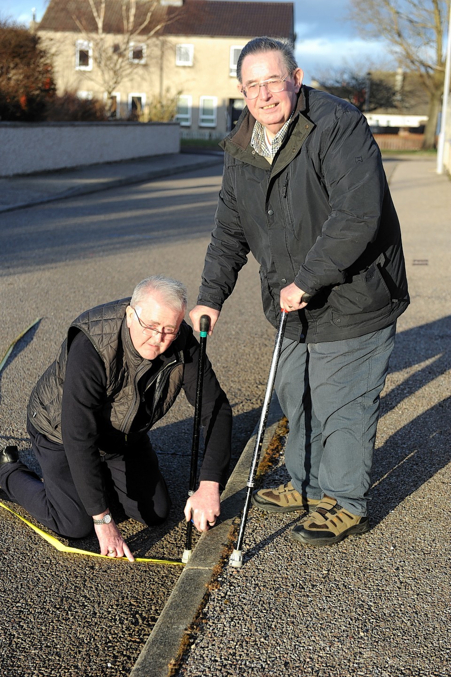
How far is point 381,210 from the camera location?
2920 millimetres

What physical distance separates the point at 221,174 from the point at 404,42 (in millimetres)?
28033

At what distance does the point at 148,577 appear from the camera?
328 cm

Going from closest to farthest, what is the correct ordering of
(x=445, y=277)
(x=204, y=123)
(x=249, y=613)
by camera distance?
(x=249, y=613)
(x=445, y=277)
(x=204, y=123)

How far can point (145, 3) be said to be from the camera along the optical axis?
141ft

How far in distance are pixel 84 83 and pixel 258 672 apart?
5320 cm

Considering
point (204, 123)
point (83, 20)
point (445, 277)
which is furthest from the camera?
point (204, 123)

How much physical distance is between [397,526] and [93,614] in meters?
1.48

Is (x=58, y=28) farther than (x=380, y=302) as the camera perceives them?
Yes

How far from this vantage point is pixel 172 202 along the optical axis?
16312 mm

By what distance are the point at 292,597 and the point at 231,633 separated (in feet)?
1.11

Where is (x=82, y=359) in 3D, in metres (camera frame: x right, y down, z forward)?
(-0.62, 0.09, 3.22)

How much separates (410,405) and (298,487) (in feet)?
5.56

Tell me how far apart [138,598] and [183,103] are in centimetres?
5401

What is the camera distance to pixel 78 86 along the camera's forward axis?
29.5 meters

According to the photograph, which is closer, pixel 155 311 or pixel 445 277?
pixel 155 311

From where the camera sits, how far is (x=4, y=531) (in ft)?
11.9

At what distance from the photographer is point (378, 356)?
329cm

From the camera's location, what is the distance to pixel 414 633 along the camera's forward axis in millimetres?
2744

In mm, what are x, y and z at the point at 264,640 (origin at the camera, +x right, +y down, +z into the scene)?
(142, 1091, 2686)

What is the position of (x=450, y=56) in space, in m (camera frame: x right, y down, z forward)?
(8.91, -11.19, 29.42)

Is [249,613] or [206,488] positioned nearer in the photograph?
[249,613]

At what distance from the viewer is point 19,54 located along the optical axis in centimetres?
2020
